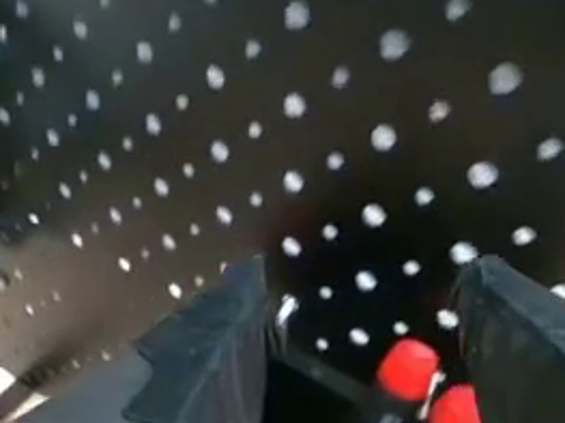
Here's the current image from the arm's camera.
> Estimate how far from the lens point (179, 396) is.
Approx. 64 millimeters
> Estimate how far from the lens point (16, 59) is.
Approx. 237 millimeters
> Estimate how far from the lens point (557, 119) is.
Approx. 134 millimeters
> Estimate how far from the lens point (196, 353) is.
Approx. 73 millimeters
> Estimate how far from the lens point (424, 61) is.
Approx. 144 millimeters
> Estimate how far from the lens point (381, 170) is.
Approx. 170 millimeters
> How far away from the viewer does point (505, 65) sit?
Approx. 134 millimeters
> Based on this photo, what's the distance between point (16, 59) and point (381, 170)?
Approx. 140 millimeters
